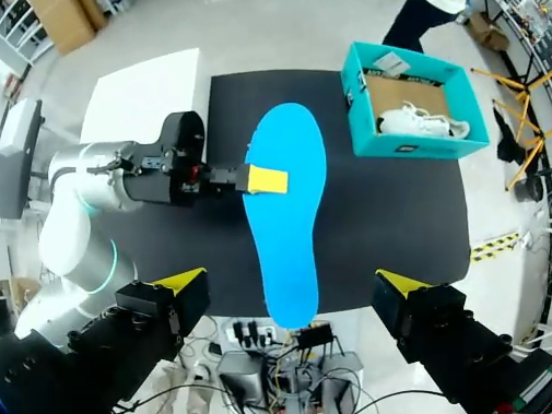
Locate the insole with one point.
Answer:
(285, 209)

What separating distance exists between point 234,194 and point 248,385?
101.4 cm

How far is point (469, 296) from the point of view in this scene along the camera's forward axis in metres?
1.249

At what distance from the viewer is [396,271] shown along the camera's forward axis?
55.4 cm

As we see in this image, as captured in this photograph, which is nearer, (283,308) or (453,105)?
(283,308)

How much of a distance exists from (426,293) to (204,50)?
2.022 m

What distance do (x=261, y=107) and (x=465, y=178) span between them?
1668 millimetres

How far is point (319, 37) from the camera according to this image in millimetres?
1484

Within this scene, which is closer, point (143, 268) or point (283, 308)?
point (283, 308)

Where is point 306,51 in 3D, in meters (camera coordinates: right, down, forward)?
(0.218, -1.180, 1.469)

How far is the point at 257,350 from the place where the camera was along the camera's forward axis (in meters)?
1.127

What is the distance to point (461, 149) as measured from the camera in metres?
0.482

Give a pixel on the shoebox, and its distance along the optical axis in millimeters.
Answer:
[362,98], 473 millimeters

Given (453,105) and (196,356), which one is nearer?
(453,105)

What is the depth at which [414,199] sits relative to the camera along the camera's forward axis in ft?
1.879

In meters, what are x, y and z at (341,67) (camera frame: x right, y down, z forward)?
(0.477, -1.036, 1.443)

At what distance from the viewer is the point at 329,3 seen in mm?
1536

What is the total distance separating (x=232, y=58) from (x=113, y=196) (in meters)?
1.678

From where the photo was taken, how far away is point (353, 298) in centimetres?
55.2
